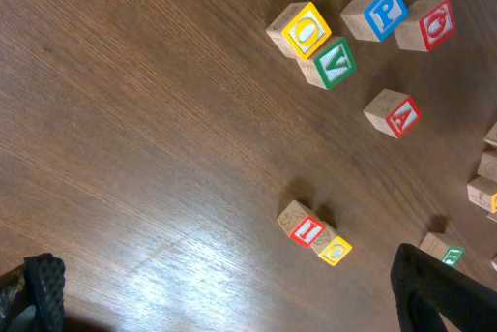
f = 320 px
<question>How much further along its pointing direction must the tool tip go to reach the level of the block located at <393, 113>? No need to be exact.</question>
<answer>about 0.20 m</answer>
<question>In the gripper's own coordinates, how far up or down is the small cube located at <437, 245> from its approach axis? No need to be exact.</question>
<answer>down 0.20 m</answer>
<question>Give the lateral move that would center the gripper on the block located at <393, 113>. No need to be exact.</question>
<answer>right 0.16 m</answer>
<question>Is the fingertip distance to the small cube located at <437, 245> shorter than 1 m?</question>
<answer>yes</answer>
